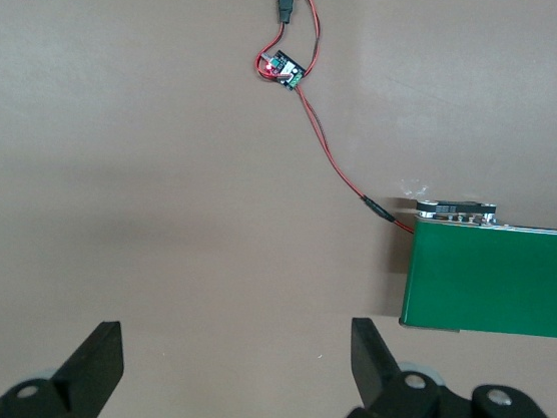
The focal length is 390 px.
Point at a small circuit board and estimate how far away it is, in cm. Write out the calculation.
Location: (282, 66)
Edge pixels: (267, 57), (299, 81)
Apparent size = √((299 - 267)² + (81 - 57)²) = 40 px
True size ≈ 5.6 cm
Depth = focal length × true size / apparent size = 390 × 5.6 / 40 = 54.6 cm
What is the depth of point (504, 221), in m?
0.586
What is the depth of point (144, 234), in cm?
59.6
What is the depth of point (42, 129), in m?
0.573
